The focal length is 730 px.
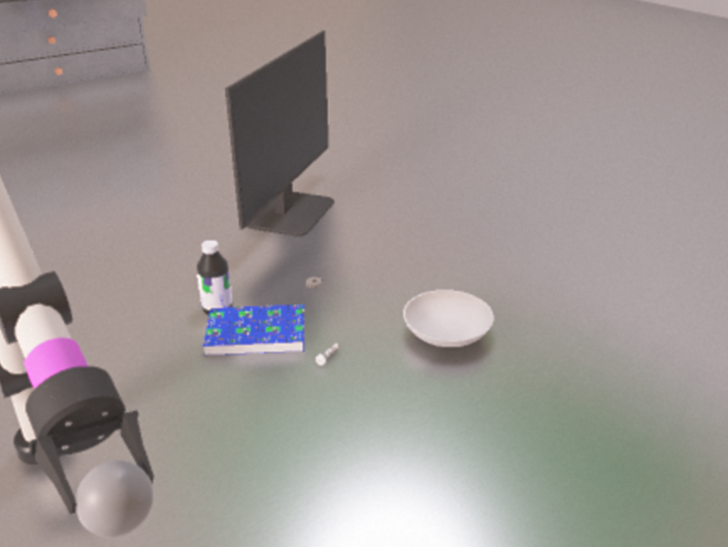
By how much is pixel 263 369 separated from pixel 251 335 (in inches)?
3.29

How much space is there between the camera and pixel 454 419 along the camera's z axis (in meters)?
1.240

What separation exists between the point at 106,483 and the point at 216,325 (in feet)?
2.636

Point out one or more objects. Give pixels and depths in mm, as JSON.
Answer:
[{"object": "bottle", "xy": [214, 278], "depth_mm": 1461}, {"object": "monitor", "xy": [279, 138], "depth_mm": 1749}, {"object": "book", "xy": [254, 330], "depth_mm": 1426}, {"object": "ball", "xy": [115, 499], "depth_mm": 640}]

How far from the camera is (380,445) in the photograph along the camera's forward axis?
1.191 m

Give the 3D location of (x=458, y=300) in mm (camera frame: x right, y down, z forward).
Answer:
(193, 55, 1500)

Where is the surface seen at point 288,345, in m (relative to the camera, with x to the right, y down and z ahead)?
(-0.144, 0.137, 1.398)

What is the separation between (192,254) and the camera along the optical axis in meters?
1.723

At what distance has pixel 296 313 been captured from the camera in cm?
147.4

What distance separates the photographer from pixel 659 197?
1974mm

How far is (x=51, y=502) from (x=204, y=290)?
51.0 centimetres

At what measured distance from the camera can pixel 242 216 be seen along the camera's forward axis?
5.369 ft

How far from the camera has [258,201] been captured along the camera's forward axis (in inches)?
66.72

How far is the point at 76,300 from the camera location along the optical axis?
5.121 ft

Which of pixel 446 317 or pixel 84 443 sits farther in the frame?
pixel 446 317

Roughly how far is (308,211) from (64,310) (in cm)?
113.4
